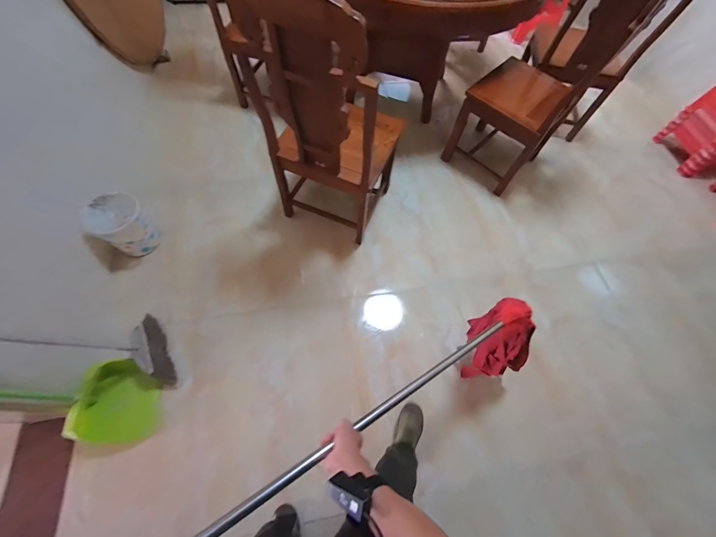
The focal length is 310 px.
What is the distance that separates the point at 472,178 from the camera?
6.158ft

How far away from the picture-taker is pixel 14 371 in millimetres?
890

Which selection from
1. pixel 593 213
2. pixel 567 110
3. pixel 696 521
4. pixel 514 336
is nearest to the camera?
pixel 514 336

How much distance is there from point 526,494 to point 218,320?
58.11 inches

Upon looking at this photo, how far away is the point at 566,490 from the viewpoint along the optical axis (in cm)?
122.6

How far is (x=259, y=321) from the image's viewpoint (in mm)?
1423

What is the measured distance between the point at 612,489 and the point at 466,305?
0.879m

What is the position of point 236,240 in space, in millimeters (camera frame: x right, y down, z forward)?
(-618, -142, 1559)

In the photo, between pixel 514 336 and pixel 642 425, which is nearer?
pixel 514 336

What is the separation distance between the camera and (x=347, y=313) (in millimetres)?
1421

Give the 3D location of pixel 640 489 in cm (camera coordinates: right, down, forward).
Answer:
(108.4, 84.8, 117.6)

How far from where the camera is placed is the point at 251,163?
164.0 cm

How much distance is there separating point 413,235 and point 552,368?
89.4 centimetres

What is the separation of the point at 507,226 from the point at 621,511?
4.275 ft

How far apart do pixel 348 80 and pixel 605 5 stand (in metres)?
1.496

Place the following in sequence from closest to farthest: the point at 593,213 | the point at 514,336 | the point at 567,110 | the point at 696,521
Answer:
the point at 514,336 → the point at 696,521 → the point at 567,110 → the point at 593,213

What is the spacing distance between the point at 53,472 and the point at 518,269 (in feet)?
6.720

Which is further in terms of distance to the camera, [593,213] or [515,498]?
[593,213]

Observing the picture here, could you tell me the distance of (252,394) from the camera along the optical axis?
4.089 ft

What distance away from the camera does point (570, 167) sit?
1.875m

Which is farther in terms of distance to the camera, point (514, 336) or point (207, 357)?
point (207, 357)

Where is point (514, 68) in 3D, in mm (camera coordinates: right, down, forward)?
(887, -1133, 1736)

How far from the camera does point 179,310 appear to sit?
1.378m
